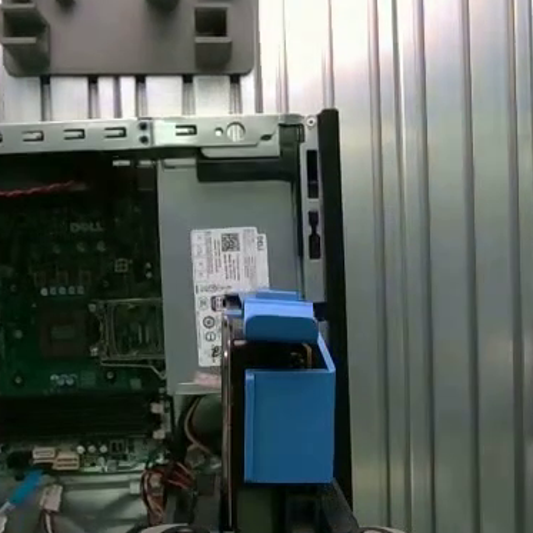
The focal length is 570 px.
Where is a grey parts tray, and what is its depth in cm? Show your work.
Location: (97, 0)
Edge pixels: (3, 2), (256, 2)
Size in pixels = 256 − 3 = 253 px
Real size ≈ 20.7 cm
Distance from the camera = focal length × real size / size in pixels = 570 × 20.7 / 253 = 46.6 cm
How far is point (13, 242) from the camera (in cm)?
45.4
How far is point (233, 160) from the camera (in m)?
0.31
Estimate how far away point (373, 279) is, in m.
0.49
